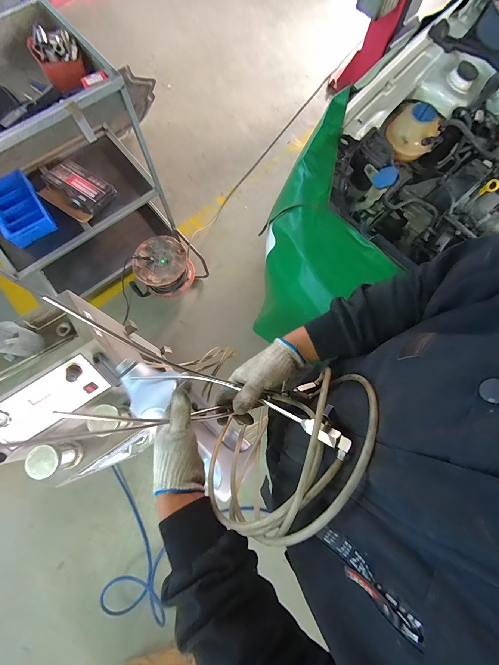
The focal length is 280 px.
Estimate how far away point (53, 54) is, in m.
0.943
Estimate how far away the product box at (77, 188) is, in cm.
135.4
